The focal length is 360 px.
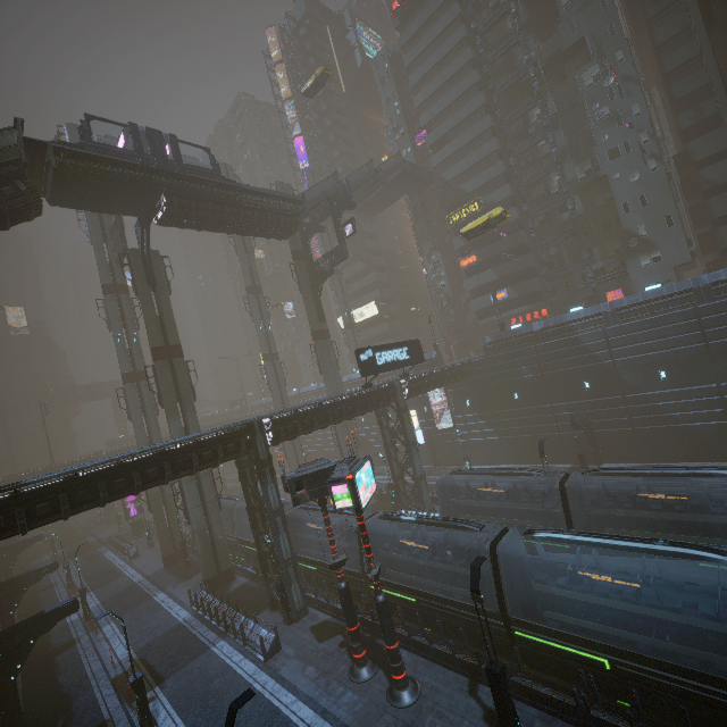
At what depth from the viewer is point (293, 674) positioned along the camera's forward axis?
56.8ft

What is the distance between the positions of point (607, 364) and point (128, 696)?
39.6 meters

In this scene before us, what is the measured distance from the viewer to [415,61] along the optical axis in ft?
167

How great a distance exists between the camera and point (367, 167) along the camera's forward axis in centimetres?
4281

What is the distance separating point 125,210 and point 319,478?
24943 millimetres

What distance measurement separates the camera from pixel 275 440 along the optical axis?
74.0ft

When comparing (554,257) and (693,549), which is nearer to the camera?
(693,549)

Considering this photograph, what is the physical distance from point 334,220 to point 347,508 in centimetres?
2980

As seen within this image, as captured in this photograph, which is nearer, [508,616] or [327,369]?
[508,616]

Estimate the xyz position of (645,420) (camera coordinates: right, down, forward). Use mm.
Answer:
(23600, 4796, 30391)

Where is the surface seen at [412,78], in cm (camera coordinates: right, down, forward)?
(694, -3997, 5106)

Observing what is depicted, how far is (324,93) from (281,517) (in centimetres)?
7355

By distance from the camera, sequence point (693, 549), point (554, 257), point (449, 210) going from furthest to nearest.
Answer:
point (449, 210) → point (554, 257) → point (693, 549)

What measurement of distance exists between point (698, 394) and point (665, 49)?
35754mm

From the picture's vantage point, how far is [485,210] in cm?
4700

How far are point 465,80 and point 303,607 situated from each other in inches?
2302

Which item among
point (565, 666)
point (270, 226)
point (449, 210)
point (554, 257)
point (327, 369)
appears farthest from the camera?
point (449, 210)

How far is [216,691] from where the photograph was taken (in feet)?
57.4

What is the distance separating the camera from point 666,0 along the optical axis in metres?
36.0

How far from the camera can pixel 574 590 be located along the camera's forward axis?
13.5 m

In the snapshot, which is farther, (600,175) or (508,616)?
(600,175)

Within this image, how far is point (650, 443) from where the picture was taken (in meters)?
30.6

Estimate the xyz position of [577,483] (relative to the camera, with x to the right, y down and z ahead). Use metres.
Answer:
(11.90, 6.66, 20.20)
